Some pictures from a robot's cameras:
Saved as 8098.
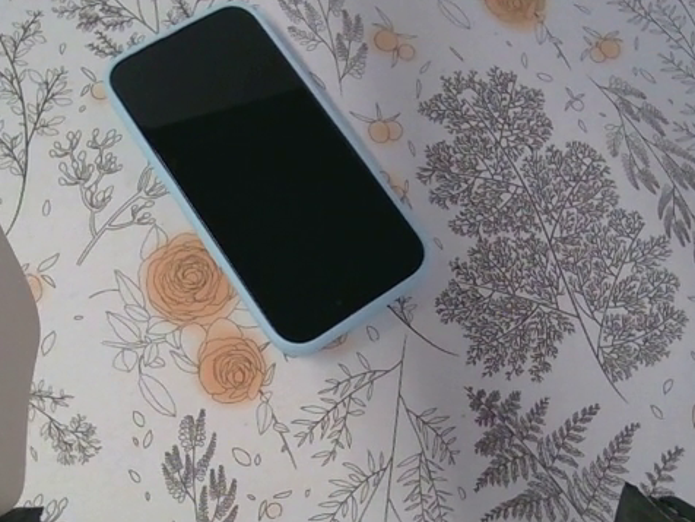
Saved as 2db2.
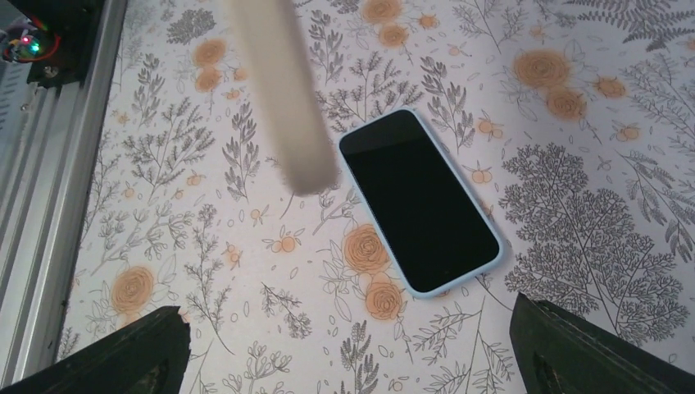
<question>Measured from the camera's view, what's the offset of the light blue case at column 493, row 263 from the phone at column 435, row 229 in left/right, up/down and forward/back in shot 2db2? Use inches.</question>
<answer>1.4 inches to the right, 0.9 inches down and 0.6 inches back</answer>
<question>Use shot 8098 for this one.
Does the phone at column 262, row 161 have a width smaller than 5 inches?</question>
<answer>yep</answer>
